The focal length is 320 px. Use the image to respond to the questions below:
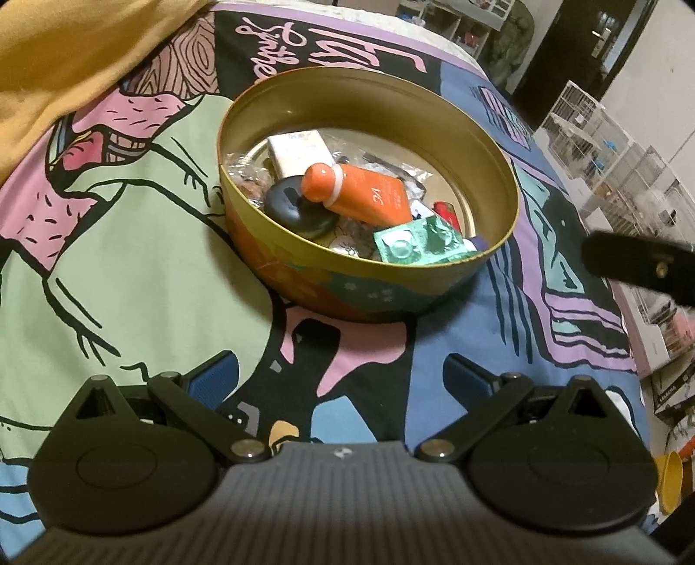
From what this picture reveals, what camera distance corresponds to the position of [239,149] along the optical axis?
0.292 meters

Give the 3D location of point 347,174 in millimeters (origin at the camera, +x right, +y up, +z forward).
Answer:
(2, 71, 216)

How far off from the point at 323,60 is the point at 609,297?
580mm

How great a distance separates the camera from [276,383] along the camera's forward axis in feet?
0.690

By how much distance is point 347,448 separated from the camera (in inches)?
2.40

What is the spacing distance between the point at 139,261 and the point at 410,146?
1.073ft

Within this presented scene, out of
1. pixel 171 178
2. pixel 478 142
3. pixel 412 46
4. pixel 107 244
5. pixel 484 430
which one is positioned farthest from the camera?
pixel 412 46

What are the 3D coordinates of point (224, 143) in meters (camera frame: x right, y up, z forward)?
(-0.100, 0.112, 0.241)

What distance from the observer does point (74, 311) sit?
0.174 meters

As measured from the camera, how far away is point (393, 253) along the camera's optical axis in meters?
0.236

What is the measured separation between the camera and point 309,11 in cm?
59.7

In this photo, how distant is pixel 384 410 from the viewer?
0.217 m

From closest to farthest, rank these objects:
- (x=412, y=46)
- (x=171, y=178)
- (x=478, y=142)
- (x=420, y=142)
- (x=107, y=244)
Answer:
(x=107, y=244) < (x=171, y=178) < (x=478, y=142) < (x=420, y=142) < (x=412, y=46)

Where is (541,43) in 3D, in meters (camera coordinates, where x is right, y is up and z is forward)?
(1.696, 2.017, 1.843)

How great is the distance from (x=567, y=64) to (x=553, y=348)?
8.686 ft

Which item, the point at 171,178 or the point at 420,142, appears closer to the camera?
the point at 171,178

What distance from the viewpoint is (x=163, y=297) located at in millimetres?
214

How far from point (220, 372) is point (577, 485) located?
0.401 ft

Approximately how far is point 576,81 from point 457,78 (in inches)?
81.24

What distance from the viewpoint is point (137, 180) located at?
25.4 centimetres

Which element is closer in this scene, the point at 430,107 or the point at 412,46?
the point at 430,107

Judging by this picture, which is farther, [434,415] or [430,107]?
[430,107]

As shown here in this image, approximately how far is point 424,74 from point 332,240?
47.3 centimetres
